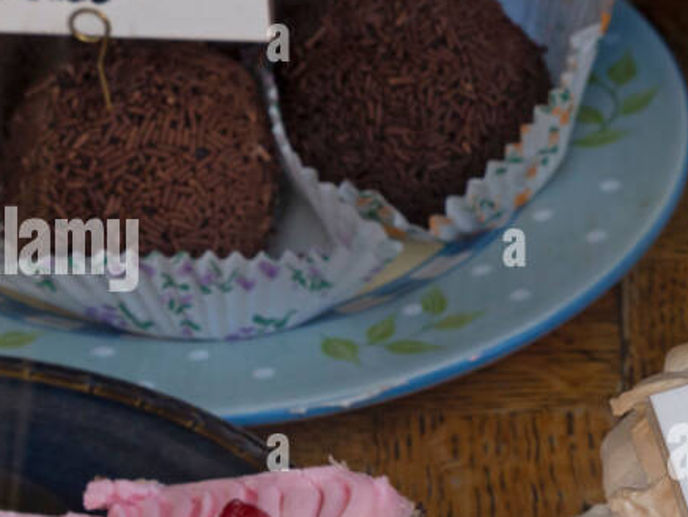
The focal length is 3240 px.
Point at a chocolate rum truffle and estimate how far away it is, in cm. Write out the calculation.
Position in the image: (147, 148)
Edges: (8, 125), (274, 172)
Span in pixels = √((274 - 8)² + (172 - 125)²) = 270 px
Real span ≈ 4.7 cm
Depth = focal length · real span / span in pixels = 3240 · 4.7 / 270 = 56.4 cm
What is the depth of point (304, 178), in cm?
58.4
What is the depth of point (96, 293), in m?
0.559
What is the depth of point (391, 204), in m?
0.587
